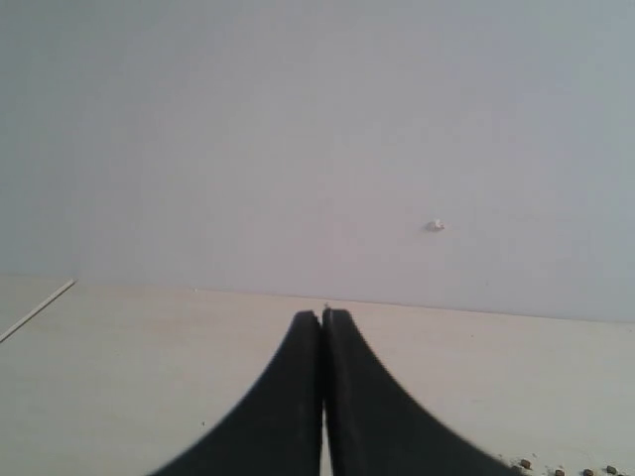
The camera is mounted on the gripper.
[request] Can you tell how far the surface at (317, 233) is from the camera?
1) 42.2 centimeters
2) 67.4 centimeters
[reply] 2
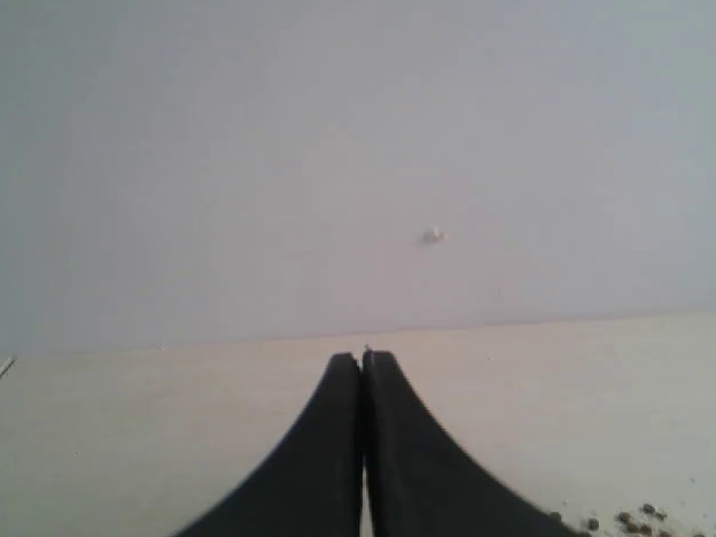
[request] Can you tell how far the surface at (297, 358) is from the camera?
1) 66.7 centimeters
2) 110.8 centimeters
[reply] 1
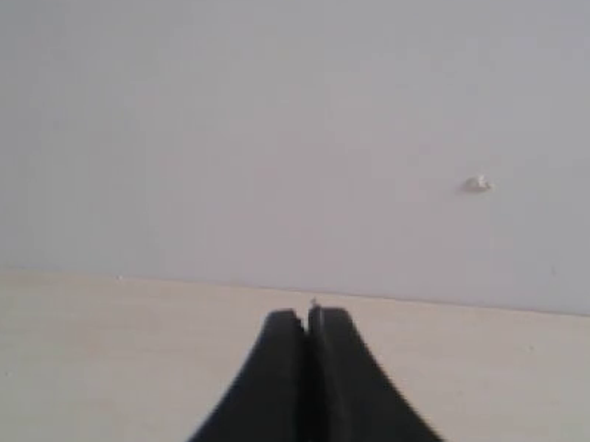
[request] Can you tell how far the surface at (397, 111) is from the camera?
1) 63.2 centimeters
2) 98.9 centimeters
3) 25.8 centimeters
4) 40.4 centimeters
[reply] 1
